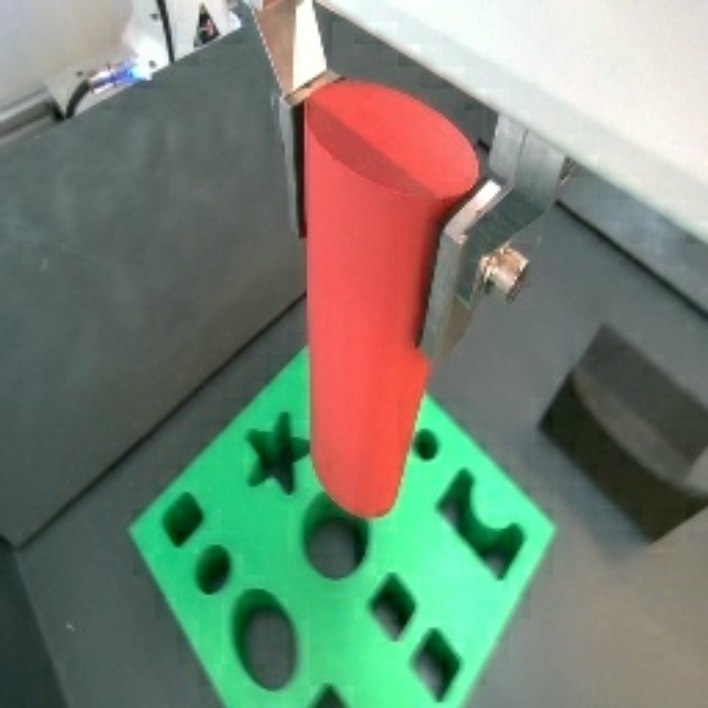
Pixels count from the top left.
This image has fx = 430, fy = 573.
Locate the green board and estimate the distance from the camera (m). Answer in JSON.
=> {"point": [206, 526], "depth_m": 0.328}
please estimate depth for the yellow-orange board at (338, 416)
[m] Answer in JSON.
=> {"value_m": null}
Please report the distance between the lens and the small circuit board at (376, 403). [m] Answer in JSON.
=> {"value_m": null}
